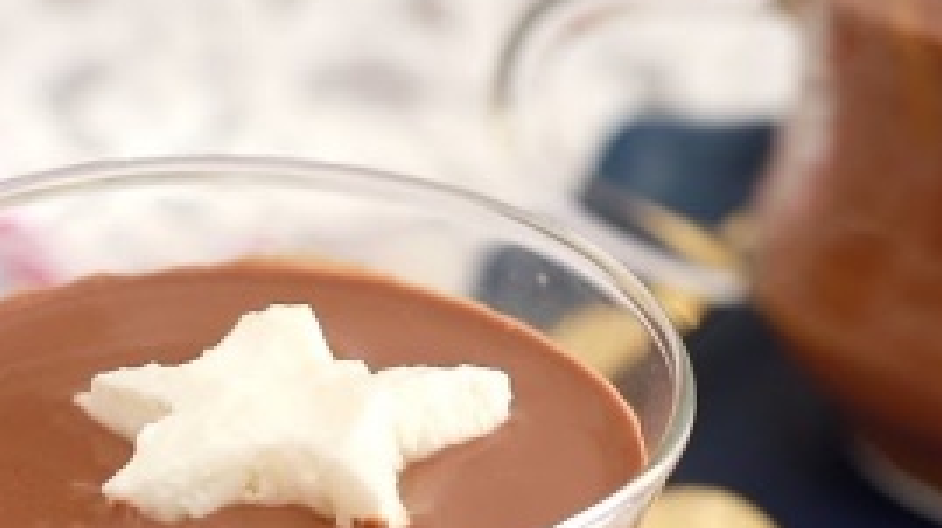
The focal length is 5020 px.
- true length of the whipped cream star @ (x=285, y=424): 36 millimeters
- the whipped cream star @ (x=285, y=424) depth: 435 millimeters
